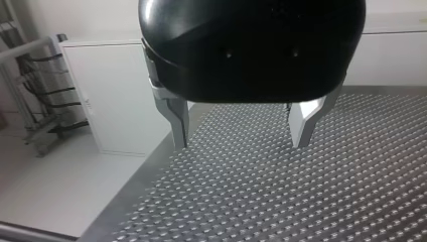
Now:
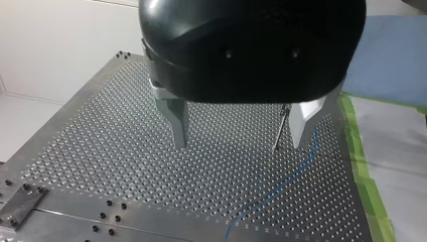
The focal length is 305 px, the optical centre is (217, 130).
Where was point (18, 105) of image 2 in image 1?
[114, 162]
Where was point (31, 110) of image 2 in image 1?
[126, 166]
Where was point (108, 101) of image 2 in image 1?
[206, 141]
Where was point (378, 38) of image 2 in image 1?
out of view
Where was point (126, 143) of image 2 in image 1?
[240, 200]
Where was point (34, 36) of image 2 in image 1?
[125, 91]
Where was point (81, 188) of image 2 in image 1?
out of view
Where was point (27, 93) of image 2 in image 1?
[121, 149]
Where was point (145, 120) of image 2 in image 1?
[260, 162]
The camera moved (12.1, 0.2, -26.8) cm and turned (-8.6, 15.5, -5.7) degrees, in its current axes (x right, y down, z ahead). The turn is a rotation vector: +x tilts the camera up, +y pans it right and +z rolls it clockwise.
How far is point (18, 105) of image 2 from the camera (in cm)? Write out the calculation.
In image 1: (114, 162)
Lens distortion: small
Without the rotation = (114, 162) rotated by (8.6, -15.5, 5.7) degrees = (10, 101)
Disparity in x = 10 - 18 = -8 px, too small to triangulate
Depth ~ 191.5 cm
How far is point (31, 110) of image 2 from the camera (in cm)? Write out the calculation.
In image 1: (126, 166)
Lens distortion: small
Without the rotation = (126, 166) rotated by (8.6, -15.5, 5.7) degrees = (25, 107)
Disparity in x = 25 - 31 = -6 px, too small to triangulate
Depth ~ 189.1 cm
